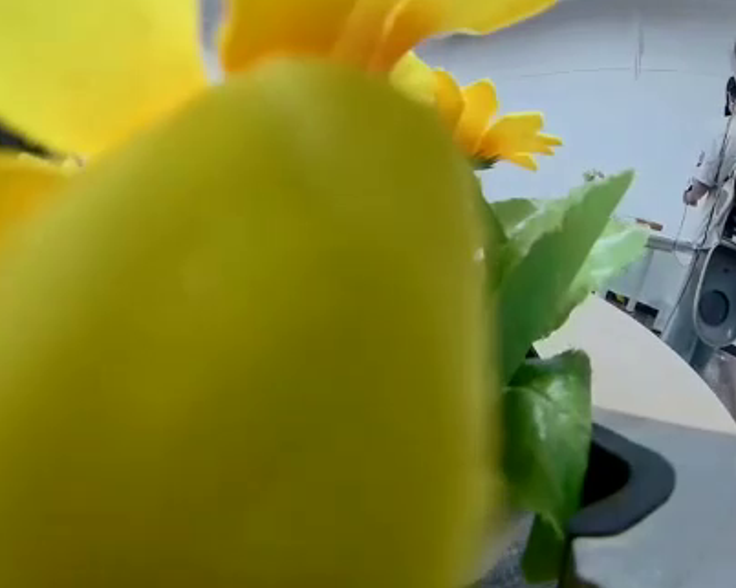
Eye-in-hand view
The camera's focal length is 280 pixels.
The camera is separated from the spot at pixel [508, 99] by 2.65 m.
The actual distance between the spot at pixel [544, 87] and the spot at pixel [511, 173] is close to 1.09 m.
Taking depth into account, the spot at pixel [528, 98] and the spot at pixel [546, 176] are 0.98 m apart.
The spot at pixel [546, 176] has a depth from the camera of 2.54 m.
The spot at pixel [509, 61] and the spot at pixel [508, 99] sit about 0.51 m from each other.
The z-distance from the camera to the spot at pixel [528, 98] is 2.43 m.
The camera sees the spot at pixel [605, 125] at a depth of 1.83 m.
